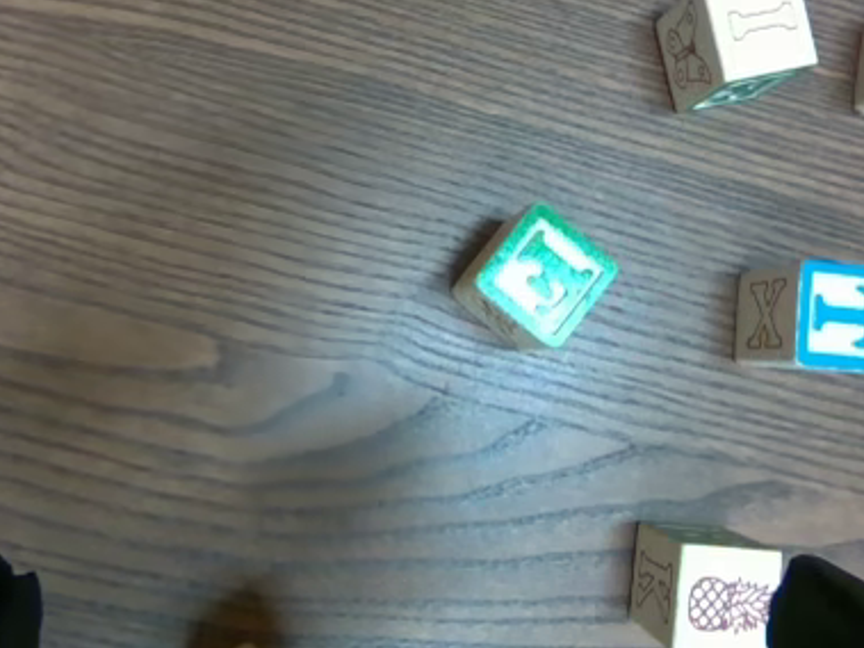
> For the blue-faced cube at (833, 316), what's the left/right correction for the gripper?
Right by 130 millimeters.
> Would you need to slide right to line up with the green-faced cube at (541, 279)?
Yes.
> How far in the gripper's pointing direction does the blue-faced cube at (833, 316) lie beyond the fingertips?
120 millimeters.
